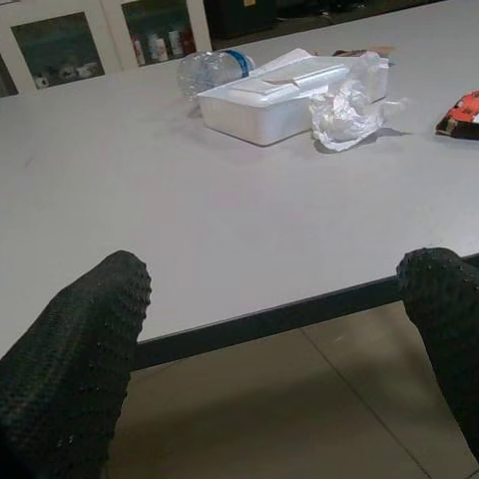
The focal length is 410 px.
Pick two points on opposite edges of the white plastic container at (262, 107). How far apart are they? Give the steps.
Real size ≈ 13.8 cm
Endpoints: (214, 129), (349, 68)
Apparent size = √((349 - 214)² + (129 - 68)²) = 148 px
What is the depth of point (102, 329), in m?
0.072
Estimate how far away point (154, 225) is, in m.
0.266
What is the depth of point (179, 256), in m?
0.234
